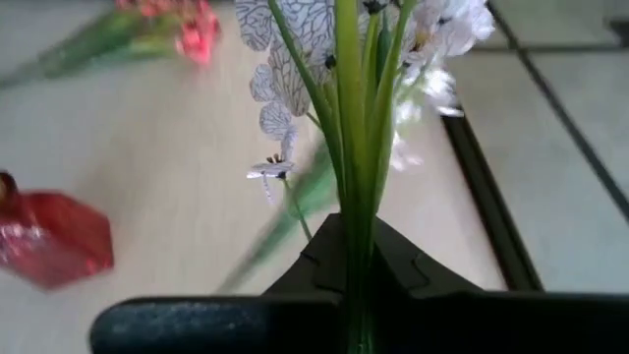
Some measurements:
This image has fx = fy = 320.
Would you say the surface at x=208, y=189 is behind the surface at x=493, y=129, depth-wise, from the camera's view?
no
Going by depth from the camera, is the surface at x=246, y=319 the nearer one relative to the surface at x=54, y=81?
yes
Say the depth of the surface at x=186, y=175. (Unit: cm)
around 32.7 cm
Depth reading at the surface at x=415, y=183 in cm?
around 34.2 cm
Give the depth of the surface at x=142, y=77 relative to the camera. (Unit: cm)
around 39.4 cm
